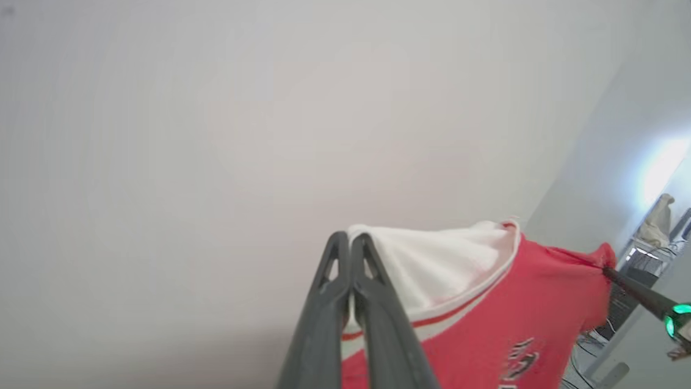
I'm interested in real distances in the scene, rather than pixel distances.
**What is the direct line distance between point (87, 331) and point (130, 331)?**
3.6 cm.

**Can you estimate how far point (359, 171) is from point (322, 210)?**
6.3 cm.

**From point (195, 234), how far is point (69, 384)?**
20.6 cm.

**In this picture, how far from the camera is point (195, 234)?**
29.1 cm.

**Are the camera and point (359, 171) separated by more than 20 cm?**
Yes.

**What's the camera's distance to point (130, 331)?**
29.9 cm.

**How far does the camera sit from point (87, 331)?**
28.0 cm.

